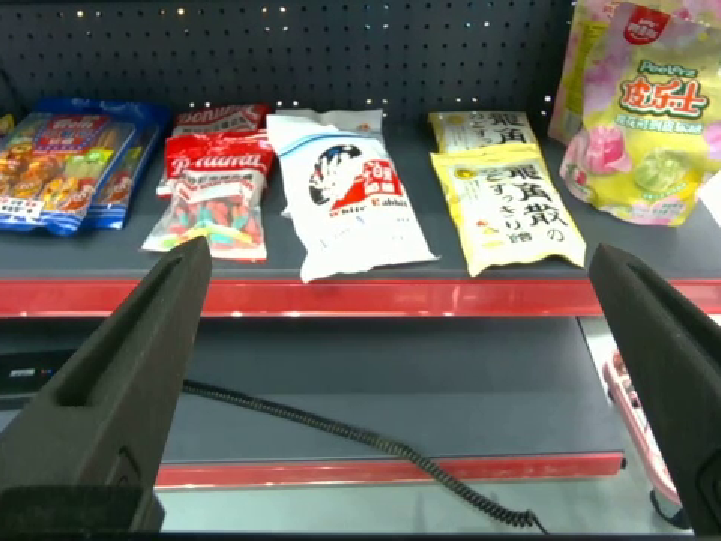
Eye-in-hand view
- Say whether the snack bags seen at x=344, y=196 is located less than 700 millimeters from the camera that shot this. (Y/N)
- Y
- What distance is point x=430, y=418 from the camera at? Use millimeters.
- 766 millimeters
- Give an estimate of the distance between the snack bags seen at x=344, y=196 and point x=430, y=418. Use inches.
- 16.8 inches
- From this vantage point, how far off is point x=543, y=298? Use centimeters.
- 48.2 centimeters
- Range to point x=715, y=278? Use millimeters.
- 481 millimeters
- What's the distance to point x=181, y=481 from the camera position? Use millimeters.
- 734 millimeters
